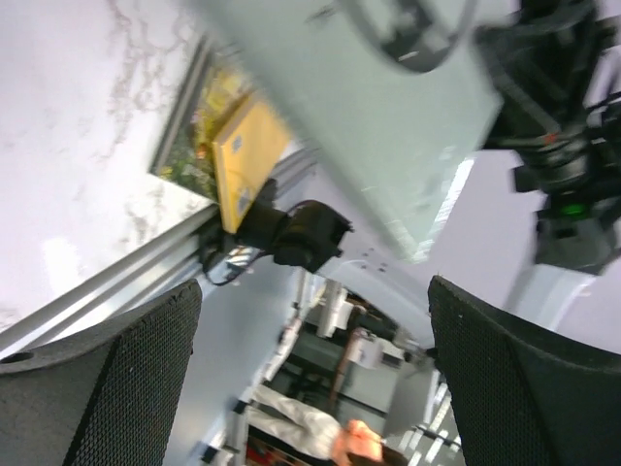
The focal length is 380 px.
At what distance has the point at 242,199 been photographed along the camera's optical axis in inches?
18.82

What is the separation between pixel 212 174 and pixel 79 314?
0.618 feet

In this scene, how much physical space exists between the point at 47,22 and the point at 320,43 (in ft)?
0.63

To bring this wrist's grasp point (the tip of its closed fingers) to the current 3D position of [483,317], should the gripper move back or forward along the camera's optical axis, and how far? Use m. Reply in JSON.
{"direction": "back", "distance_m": 0.052}

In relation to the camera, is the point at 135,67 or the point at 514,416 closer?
the point at 514,416

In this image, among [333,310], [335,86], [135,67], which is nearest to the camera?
[335,86]

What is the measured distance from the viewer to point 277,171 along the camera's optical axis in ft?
2.06

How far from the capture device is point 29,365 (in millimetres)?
66

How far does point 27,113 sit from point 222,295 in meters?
0.39

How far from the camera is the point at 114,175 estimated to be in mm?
310

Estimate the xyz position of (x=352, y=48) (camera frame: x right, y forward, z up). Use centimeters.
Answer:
(1.5, 15.1, 7.4)

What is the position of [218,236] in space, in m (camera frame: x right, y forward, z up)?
(-0.125, 0.487, -0.003)

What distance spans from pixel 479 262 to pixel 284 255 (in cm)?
48.2

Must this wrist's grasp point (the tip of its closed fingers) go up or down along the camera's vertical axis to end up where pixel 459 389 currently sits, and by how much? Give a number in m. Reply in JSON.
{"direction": "down", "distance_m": 0.028}

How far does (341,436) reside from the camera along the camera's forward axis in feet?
9.01

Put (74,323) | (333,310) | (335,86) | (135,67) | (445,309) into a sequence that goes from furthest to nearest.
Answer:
(333,310)
(74,323)
(135,67)
(335,86)
(445,309)

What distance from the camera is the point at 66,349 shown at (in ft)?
0.26

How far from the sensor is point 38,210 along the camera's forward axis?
0.26 metres

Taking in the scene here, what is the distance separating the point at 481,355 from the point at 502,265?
76.0 cm

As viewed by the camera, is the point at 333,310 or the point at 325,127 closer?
the point at 325,127

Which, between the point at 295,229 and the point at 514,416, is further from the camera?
the point at 295,229

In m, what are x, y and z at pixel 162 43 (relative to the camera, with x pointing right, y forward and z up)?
(-0.127, 0.312, 0.158)

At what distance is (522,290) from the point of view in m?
0.41

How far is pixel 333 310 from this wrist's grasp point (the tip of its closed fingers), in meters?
1.40

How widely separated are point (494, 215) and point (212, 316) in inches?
21.73

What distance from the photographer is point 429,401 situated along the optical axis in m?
0.89

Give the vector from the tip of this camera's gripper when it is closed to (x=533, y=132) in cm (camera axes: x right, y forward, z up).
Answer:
(13.8, 8.6, 8.2)
